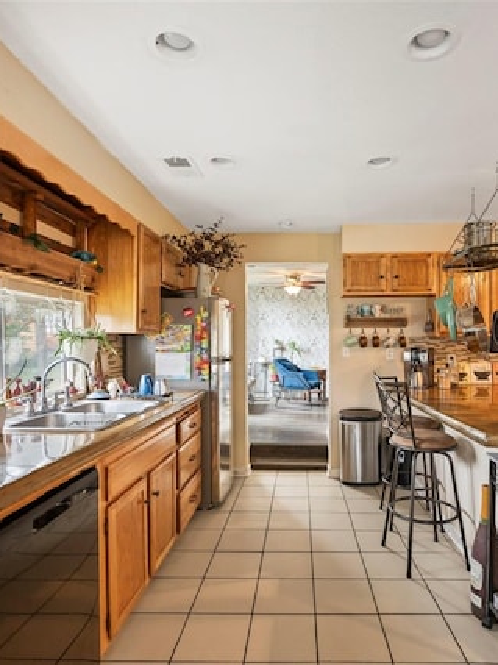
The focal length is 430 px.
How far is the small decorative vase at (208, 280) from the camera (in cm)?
360.0
